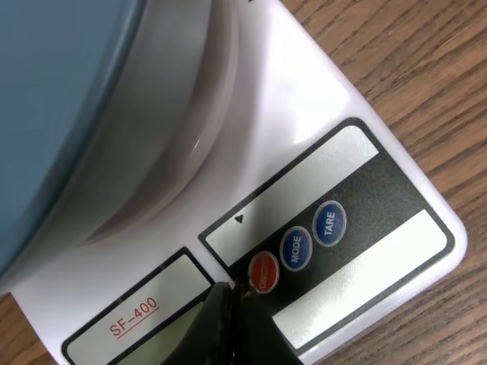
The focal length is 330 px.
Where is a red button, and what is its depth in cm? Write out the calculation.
Pixel: (262, 273)
Edges: (263, 251), (263, 293)
Span in the image = 293 − 251 = 42 px
Actual span ≈ 1.5 cm
Distance from the camera = focal length × actual span ÷ span in the image = 330 × 1.5 ÷ 42 = 11.8 cm
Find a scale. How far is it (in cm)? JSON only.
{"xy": [339, 173], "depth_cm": 11.0}
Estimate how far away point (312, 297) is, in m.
0.115
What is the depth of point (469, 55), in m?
0.120
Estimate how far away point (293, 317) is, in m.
0.117
